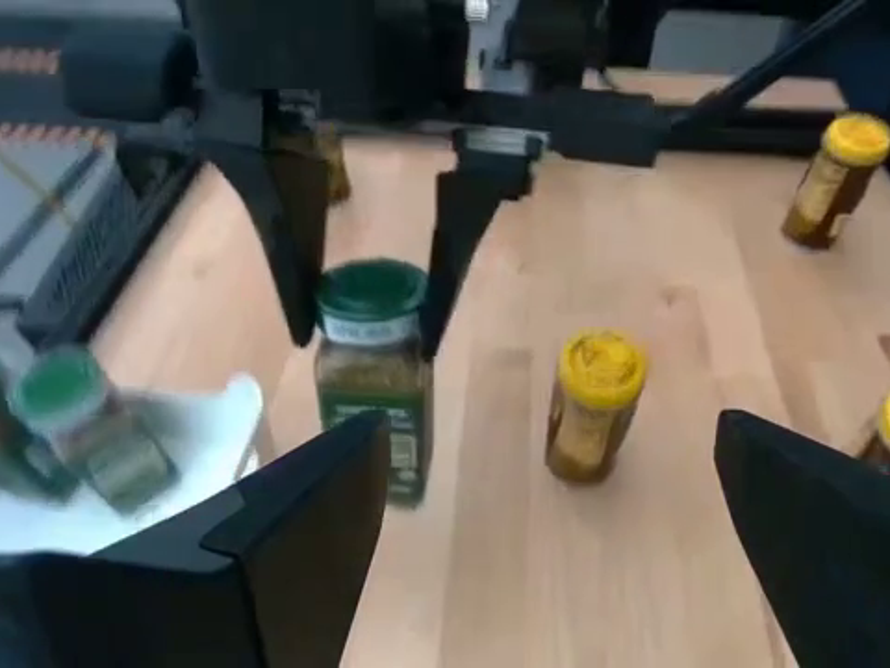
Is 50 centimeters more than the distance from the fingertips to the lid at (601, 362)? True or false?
True
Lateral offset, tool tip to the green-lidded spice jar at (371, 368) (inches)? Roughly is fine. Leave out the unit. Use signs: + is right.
-2
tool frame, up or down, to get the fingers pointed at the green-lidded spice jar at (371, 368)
down
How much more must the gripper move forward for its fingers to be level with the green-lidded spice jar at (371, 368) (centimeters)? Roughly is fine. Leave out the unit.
10
